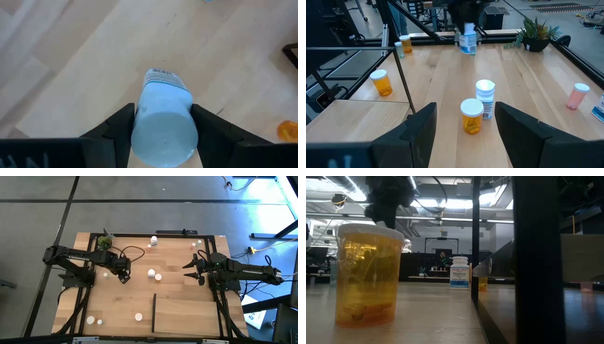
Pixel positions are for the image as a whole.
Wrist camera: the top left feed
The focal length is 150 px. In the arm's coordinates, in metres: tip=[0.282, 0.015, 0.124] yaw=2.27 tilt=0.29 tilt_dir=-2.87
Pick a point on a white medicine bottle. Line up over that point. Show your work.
White medicine bottle: at (163, 117)
Going straight down, the gripper lands at: (164, 111)
Gap right in the picture: about -0.006 m
Gap up in the picture: about 0.004 m
Picture right, in the arm's axes = (cos(yaw), sin(yaw)) = (cos(2.27), sin(2.27)) = (-0.644, 0.765)
Picture up, in the arm's axes = (-sin(yaw), cos(yaw)) = (-0.765, -0.644)
Move = gap right * picture right + gap up * picture up = -0.006 * (-0.644, 0.765) + 0.004 * (-0.765, -0.644) = (0.001, -0.007) m
New position = tip + move = (0.282, 0.015) + (0.001, -0.007) = (0.283, 0.008) m
Distance to move = sqrt(0.001^2 + (-0.007)^2) = 0.007 m
Lined up to begin with (within 0.02 m)? 0.007 < 0.02, so yes
